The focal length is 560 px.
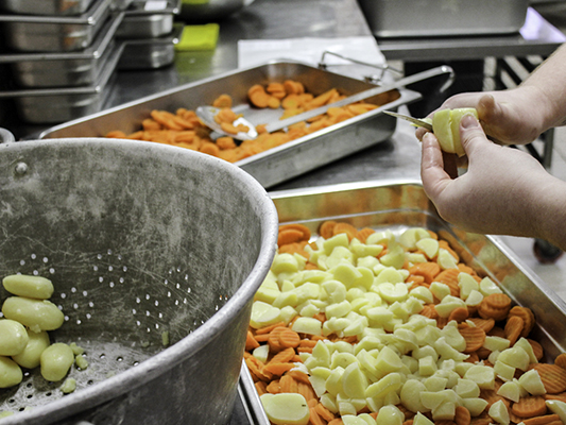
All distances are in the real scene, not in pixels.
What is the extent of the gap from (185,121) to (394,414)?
1.12 meters

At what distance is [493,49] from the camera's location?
8.73 feet

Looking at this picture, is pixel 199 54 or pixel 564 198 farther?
pixel 199 54

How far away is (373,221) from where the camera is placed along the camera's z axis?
1420mm

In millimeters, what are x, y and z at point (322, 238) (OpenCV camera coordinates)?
(95, 63, 1371)

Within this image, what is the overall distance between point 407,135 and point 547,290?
30.5 inches

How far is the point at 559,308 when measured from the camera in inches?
39.9

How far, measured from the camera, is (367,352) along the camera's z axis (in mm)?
976

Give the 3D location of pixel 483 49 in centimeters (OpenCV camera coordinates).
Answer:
(95, -77, 267)

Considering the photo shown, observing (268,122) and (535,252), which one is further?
(535,252)

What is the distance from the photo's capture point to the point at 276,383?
97cm

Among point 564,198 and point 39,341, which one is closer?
point 564,198

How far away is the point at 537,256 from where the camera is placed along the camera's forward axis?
9.42 ft

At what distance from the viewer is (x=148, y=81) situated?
7.08 feet

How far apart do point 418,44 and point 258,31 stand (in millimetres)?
781

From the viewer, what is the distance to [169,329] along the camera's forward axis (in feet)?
3.07

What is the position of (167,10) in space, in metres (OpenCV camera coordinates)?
(-0.44, -0.77, 2.16)

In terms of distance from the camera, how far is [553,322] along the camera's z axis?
1028 millimetres

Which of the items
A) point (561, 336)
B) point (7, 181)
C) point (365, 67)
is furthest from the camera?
point (365, 67)

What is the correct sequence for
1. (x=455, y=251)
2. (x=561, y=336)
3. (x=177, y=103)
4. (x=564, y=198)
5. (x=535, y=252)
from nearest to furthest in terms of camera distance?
(x=564, y=198) < (x=561, y=336) < (x=455, y=251) < (x=177, y=103) < (x=535, y=252)

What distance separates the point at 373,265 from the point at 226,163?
22.8 inches

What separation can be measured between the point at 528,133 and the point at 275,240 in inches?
26.8

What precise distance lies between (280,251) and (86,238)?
0.49 metres
